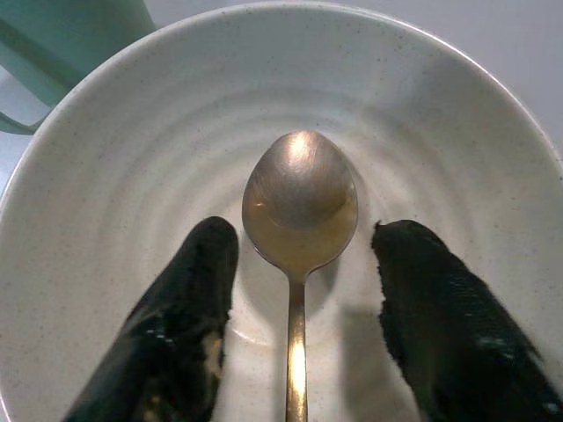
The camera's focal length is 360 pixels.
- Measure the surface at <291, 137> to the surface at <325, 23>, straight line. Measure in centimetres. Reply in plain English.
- It comes to 3.9 centimeters.
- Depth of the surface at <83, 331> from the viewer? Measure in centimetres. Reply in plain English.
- It's about 12.1 centimeters away.
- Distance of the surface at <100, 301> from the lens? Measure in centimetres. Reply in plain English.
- Roughly 12.4 centimeters from the viewpoint.
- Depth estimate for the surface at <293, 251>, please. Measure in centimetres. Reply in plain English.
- Maybe 11.8 centimeters.
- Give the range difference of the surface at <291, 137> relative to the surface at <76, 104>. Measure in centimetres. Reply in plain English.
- 2.0 centimeters, approximately.
